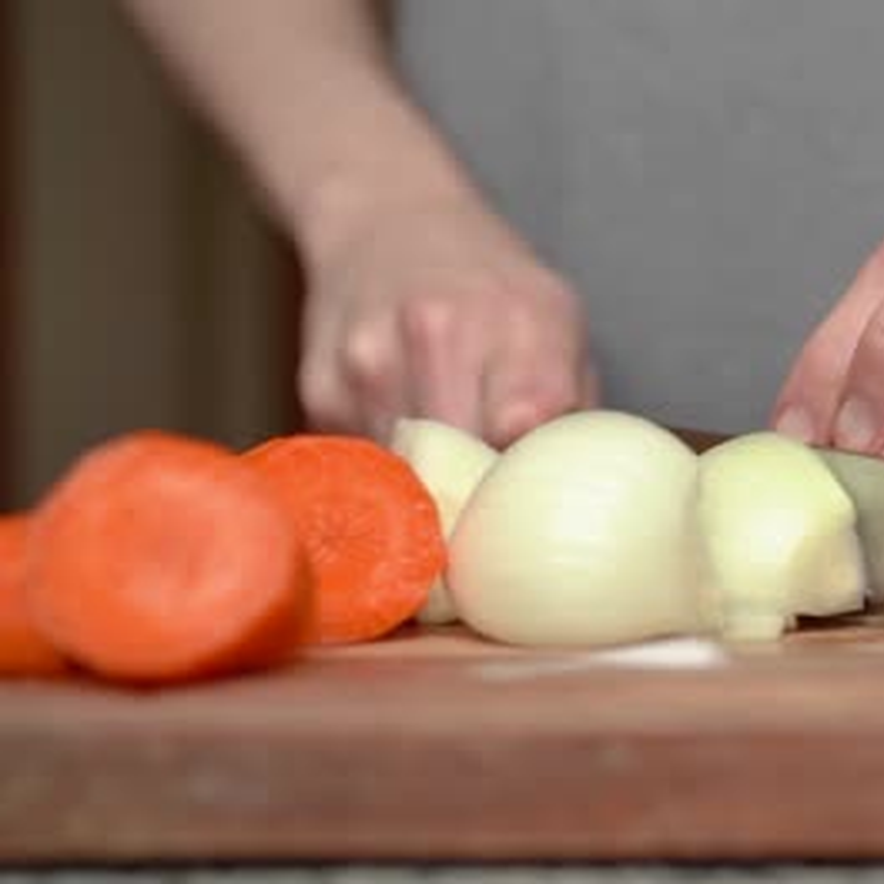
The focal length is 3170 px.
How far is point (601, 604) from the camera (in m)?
0.79
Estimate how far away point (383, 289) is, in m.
0.97
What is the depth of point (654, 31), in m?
1.10
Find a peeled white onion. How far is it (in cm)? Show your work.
Position in the image: (580, 537)
Endpoints: (453, 597), (694, 480)
Size in the image = √((694 − 453)² + (597 − 480)²) = 268 px
Real size ≈ 6.7 cm
Depth = focal length × real size / size in the image = 3170 × 6.7 / 268 = 79.2 cm
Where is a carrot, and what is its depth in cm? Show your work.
Position in the image: (165, 564)
Endpoints: (35, 530), (309, 601)
Size in the image = √((309 − 35)² + (601 − 530)²) = 283 px
Real size ≈ 6.5 cm
Depth = focal length × real size / size in the image = 3170 × 6.5 / 283 = 72.8 cm
